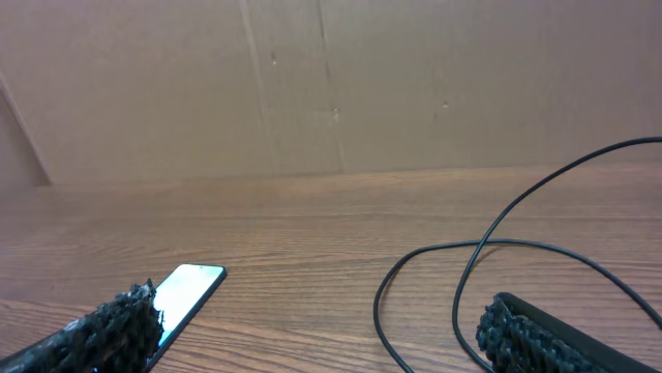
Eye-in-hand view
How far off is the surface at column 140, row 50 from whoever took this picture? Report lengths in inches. 26.1
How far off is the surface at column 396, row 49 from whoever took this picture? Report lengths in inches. 21.1
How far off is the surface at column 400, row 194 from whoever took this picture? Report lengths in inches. 21.3
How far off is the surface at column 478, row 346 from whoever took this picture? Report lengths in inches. 10.9
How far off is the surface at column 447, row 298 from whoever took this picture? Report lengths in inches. 13.0
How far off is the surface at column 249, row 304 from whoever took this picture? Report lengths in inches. 14.5
